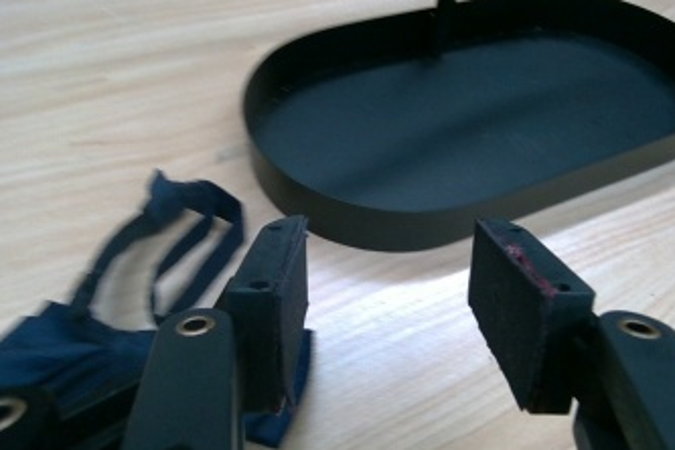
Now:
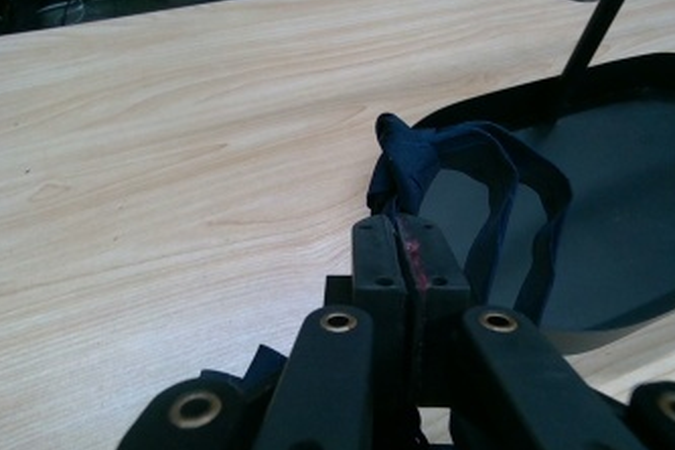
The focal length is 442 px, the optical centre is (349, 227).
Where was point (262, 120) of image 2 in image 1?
[147, 58]
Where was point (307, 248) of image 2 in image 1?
[168, 163]
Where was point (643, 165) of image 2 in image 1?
[523, 91]
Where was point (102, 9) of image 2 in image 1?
hidden
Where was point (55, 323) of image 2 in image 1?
out of view
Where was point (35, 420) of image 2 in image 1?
out of view
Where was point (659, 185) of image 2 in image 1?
[536, 108]
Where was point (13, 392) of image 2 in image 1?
out of view
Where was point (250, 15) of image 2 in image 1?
out of view
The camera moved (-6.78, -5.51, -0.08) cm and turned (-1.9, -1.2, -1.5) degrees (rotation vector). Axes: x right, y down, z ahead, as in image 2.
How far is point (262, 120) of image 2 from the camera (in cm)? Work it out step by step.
Same point in image 1: (147, 58)
Lens distortion: small
With the camera's turn undone = (147, 58) rotated by (1.9, 1.2, 1.5) degrees = (160, 37)
Parallax in x = 160 - 262 = -102 px
Pixels from centre = 160 - 349 = -189 px
Depth = (focal length * move right - pixels from centre * move ahead) / parallax = (442 * (-6.78) - (-189) * (-0.08)) / (-102) = (-2996.76 - 15.12) / (-102) = -3011.88 / (-102) = 29.5 cm
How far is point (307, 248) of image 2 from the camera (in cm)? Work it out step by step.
Same point in image 1: (168, 163)
Lens distortion: small
With the camera's turn undone = (168, 163) rotated by (1.9, 1.2, 1.5) degrees = (180, 144)
Parallax in x = 180 - 307 = -127 px
Pixels from centre = 180 - 349 = -169 px
Depth = (focal length * move right - pixels from centre * move ahead) / parallax = (442 * (-6.78) - (-169) * (-0.08)) / (-127) = (-2996.76 - 13.52) / (-127) = -3010.28 / (-127) = 23.7 cm
